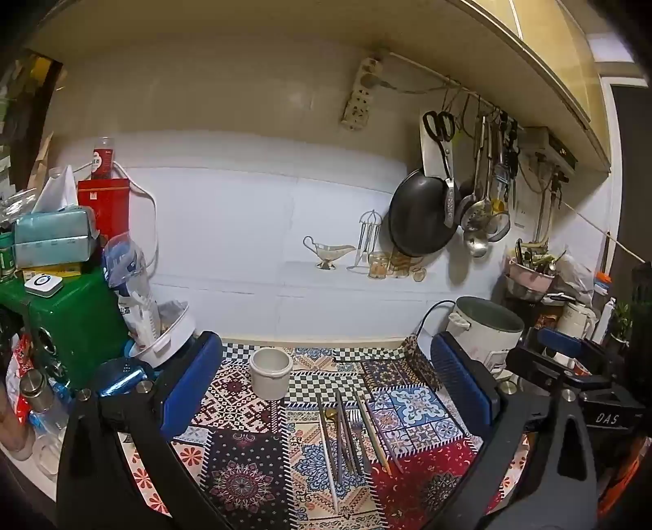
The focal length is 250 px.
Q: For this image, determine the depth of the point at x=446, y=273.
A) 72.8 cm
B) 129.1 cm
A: A
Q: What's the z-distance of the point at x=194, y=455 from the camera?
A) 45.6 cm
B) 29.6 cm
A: B
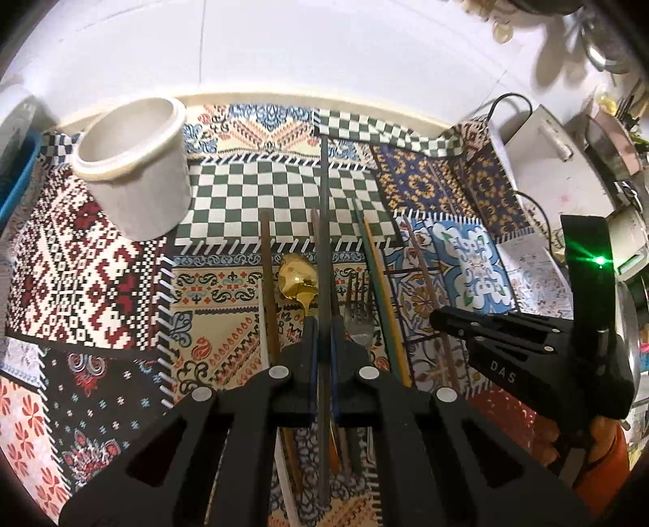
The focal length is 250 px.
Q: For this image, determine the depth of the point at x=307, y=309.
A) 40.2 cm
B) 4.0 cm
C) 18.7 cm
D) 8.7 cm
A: C
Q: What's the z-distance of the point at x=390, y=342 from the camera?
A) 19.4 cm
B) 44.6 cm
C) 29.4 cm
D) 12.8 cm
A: A
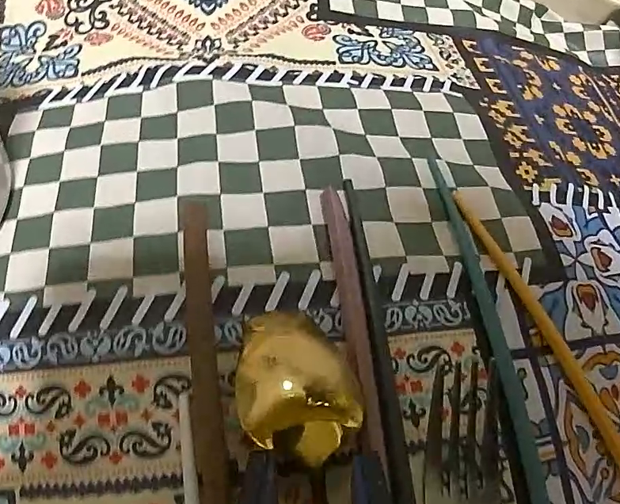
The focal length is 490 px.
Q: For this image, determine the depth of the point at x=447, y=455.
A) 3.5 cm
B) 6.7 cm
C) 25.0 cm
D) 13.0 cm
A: D
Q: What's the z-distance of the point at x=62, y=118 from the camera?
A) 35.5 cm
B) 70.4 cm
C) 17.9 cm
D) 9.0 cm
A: C
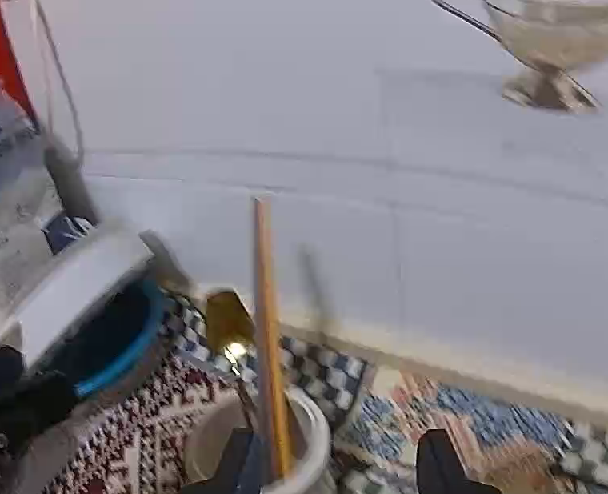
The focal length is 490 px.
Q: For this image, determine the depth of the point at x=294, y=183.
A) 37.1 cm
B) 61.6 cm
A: A
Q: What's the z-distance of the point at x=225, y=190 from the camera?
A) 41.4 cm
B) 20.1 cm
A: A
